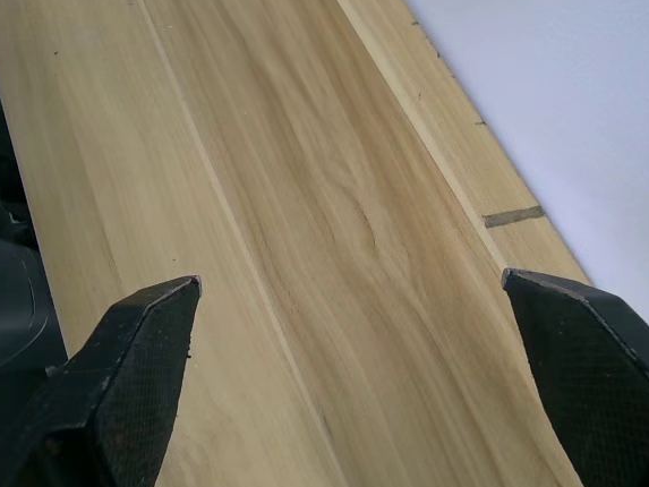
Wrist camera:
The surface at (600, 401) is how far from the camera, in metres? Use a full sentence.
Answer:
The distance between the lens and the surface at (600, 401) is 0.071 metres.
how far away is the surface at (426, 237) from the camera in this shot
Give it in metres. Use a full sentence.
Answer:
The surface at (426, 237) lies at roughly 0.275 metres from the camera.
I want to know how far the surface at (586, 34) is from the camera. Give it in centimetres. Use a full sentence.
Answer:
The range from the camera to the surface at (586, 34) is 23.9 centimetres.
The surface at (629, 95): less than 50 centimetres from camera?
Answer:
Yes.
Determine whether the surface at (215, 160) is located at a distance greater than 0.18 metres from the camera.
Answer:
Yes.
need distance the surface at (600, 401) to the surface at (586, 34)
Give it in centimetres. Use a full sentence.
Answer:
The segment joining the surface at (600, 401) and the surface at (586, 34) has a length of 24.0 centimetres.
